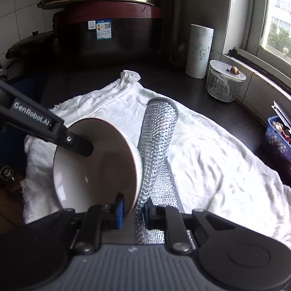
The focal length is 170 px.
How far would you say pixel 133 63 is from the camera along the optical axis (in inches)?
21.02

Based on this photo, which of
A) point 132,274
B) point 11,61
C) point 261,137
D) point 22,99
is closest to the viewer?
point 132,274

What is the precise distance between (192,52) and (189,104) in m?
0.213

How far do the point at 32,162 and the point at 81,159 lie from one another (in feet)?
0.437

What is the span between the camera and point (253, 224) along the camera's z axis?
0.176 meters

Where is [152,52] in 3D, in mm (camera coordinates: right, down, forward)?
(32, -342, 546)

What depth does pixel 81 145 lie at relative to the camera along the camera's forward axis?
156 millimetres

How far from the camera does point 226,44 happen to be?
407 mm

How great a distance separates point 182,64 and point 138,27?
20.7 centimetres

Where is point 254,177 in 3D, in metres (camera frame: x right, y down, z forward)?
(0.185, 0.050, 0.232)

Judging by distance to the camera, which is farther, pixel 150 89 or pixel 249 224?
pixel 150 89

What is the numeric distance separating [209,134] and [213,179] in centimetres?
10.0

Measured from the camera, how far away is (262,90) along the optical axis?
0.339 m

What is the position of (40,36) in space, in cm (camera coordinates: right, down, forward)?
(-51.9, -58.3, 59.7)

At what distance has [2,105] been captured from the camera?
0.081m

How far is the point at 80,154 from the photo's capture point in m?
0.157

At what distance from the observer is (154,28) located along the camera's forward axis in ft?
1.544

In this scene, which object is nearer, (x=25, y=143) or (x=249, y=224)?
(x=249, y=224)

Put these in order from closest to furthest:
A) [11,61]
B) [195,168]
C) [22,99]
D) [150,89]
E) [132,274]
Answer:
[132,274] → [22,99] → [195,168] → [150,89] → [11,61]

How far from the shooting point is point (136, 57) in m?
0.525

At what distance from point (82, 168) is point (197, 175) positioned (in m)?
0.158

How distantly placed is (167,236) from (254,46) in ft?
1.937

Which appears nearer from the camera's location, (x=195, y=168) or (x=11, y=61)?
(x=195, y=168)
